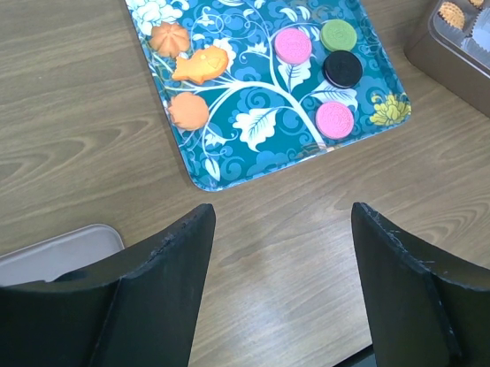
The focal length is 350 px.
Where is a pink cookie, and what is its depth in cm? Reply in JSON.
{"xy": [294, 48], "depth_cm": 40.0}
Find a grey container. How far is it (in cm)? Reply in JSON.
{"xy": [437, 57], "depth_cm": 41.2}
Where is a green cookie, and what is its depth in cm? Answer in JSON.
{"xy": [339, 35], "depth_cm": 41.3}
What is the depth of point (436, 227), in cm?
39.2
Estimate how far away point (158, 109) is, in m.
0.36
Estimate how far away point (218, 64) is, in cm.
36.4
